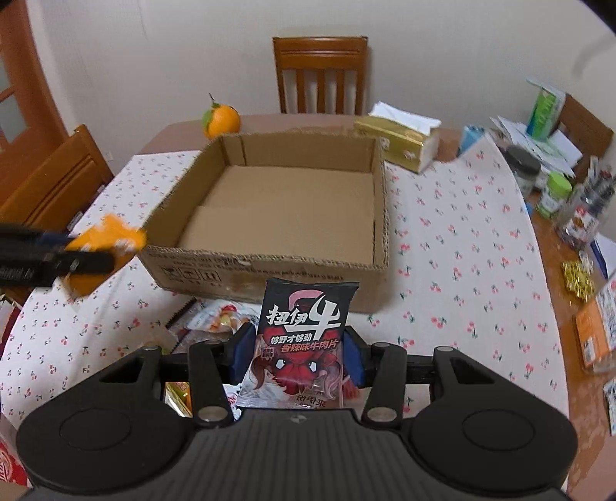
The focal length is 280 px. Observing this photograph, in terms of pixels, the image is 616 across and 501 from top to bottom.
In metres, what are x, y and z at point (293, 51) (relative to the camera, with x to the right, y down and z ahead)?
(-0.016, -0.866, 0.931)

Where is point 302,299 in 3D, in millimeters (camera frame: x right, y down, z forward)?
(2, 17, 142)

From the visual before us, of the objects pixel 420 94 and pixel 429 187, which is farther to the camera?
pixel 420 94

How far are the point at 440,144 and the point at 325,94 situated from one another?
2.516ft

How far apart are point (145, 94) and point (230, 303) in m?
1.519

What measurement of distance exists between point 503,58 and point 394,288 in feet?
4.241

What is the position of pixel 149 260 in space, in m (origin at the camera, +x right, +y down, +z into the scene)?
(-0.157, -0.004, 0.275)

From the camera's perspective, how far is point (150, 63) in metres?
1.048

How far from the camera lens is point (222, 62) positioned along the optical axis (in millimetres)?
1053

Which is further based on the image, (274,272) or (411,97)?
(411,97)

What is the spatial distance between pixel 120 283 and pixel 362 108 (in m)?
1.127

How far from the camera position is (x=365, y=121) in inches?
17.69

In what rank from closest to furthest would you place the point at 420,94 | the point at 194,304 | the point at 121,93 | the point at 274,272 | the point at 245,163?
1. the point at 274,272
2. the point at 194,304
3. the point at 245,163
4. the point at 420,94
5. the point at 121,93

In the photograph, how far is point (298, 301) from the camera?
0.142m

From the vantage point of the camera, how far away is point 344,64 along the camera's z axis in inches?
37.11

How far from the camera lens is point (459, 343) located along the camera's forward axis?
0.256m

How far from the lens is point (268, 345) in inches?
5.39

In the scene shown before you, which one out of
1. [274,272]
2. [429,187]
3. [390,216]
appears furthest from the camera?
[429,187]

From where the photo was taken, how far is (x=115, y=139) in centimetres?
144.9

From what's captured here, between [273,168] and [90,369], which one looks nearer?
[90,369]

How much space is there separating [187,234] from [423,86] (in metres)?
1.197

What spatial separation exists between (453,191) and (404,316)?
0.254m

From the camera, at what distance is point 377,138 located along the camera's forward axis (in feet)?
1.249
